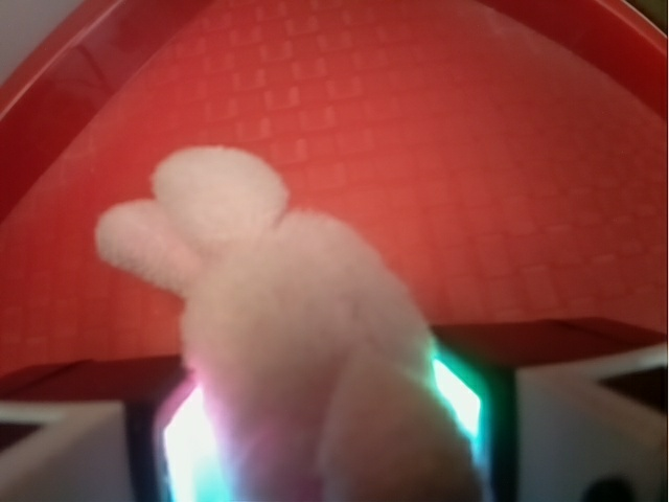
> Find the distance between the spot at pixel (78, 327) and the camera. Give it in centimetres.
7.7 cm
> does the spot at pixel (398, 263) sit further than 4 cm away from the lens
yes
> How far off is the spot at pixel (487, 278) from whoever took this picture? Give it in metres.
0.074 m
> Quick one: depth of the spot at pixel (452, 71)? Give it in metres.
0.087 m
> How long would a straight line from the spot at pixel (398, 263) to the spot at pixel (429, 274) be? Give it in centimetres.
0.7 cm
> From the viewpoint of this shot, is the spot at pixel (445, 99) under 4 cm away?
no
